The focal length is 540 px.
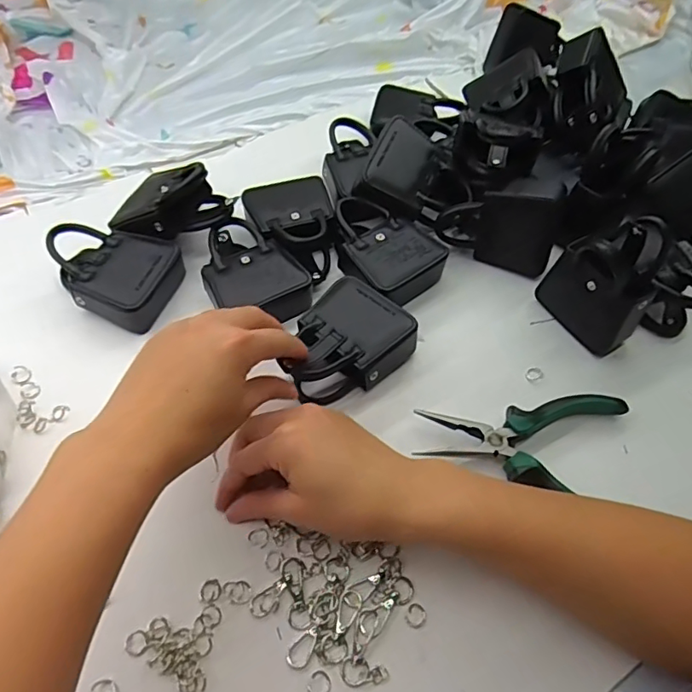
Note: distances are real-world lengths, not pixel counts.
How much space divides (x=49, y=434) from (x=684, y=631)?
40.7 cm

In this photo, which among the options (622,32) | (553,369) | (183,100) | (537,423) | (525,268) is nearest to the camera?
(537,423)

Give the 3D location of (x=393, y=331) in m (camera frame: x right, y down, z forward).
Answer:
(0.035, -0.011, 0.400)

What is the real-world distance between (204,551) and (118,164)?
15.75 inches

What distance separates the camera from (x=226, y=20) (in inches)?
27.23

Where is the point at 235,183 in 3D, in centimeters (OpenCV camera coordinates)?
(-11.3, -16.6, 55.3)

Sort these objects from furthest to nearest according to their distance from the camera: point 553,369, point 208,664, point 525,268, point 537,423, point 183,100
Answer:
point 183,100 > point 525,268 > point 553,369 > point 537,423 > point 208,664

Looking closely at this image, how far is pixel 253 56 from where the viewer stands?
665 millimetres

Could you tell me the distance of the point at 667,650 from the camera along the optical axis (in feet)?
0.96

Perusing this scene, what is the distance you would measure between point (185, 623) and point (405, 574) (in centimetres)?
13.4

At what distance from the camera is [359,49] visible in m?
0.66

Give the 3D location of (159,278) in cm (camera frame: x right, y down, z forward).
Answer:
(-14.7, -5.3, 42.6)

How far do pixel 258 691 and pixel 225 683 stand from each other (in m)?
0.02

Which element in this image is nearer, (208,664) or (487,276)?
(208,664)

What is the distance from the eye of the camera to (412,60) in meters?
0.67

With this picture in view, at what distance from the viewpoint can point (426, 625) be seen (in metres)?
0.32

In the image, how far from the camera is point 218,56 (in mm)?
654

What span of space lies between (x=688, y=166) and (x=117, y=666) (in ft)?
1.80

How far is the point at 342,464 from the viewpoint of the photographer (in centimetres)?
30.8

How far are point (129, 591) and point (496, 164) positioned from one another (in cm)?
40.2

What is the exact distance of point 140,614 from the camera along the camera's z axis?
320 millimetres

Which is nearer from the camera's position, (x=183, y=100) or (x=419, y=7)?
(x=183, y=100)

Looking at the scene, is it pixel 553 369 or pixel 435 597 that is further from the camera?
pixel 553 369
